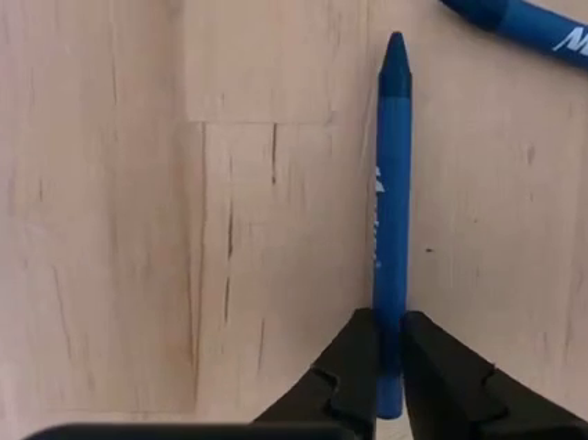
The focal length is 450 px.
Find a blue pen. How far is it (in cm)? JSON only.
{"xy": [396, 78], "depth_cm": 9.2}
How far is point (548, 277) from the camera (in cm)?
10.3
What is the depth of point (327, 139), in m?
0.098
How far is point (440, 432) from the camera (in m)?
0.076
